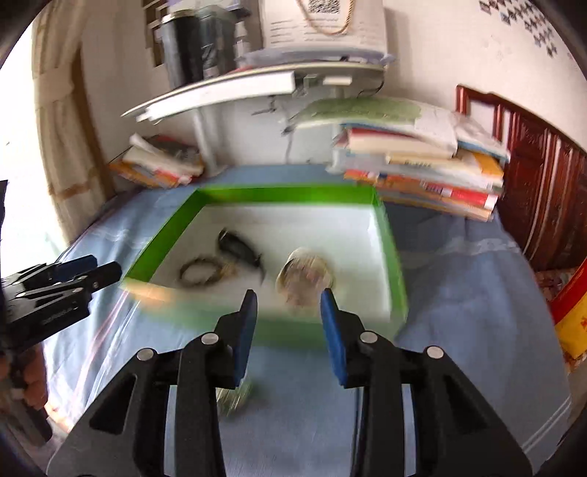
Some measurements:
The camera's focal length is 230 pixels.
I need to know if the spot at pixel column 390, row 65 is closer than 300 mm to the camera. Write 1 for yes and 0 for no.
Answer: 0
i need the depth for the spot at pixel column 351, row 189
Answer: Along the camera's viewing axis, the spot at pixel column 351, row 189 is 306 mm out.
How much farther from the viewer is the spot at pixel column 191, row 132 than the spot at pixel column 390, row 245?
Answer: Relative to the spot at pixel column 390, row 245, the spot at pixel column 191, row 132 is further back by 379 mm.
Checking: how far is the spot at pixel column 145, row 264 from my camera right now?
Answer: The distance from the camera to the spot at pixel column 145, row 264 is 232 mm.
What distance separates the spot at pixel column 431, row 152 from the camera?
Answer: The spot at pixel column 431, row 152 appears at a camera distance of 280 mm.
Is the separation between the spot at pixel column 425, row 254 and the camera under 600 mm? Write 1 for yes and 0 for no.
Answer: 1
